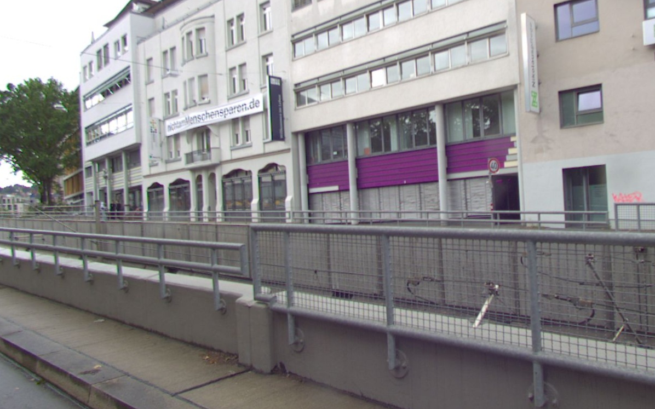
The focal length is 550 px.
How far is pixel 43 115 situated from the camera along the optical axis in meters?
77.4

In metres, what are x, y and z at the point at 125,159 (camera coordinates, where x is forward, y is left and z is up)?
(54.56, 18.98, 4.19)

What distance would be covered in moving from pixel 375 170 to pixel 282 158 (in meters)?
7.45

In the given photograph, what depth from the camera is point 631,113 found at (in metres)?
20.1

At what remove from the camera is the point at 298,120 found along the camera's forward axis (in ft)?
113

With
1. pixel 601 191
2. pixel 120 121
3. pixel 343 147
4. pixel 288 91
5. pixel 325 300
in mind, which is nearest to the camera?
pixel 325 300

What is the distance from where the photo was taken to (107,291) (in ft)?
22.1

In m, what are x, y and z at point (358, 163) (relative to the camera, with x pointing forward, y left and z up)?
(31.91, -1.90, 2.33)

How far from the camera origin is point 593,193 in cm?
2186

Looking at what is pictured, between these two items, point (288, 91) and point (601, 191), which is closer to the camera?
point (601, 191)

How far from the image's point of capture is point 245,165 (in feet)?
127

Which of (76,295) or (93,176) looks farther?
(93,176)

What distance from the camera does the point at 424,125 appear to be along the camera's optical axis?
104 ft

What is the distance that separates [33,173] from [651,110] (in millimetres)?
74237

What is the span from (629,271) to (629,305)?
23.7 inches

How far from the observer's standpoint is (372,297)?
48.0 ft

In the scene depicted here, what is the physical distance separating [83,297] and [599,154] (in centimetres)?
1990

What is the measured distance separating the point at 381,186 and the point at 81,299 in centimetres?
2414

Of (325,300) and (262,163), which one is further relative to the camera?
(262,163)

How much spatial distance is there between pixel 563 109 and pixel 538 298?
13873 millimetres

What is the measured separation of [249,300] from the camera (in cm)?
1823

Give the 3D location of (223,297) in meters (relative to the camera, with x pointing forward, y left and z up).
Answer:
(20.01, 3.65, -3.23)

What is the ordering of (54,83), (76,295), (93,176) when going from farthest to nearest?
(54,83) > (93,176) > (76,295)
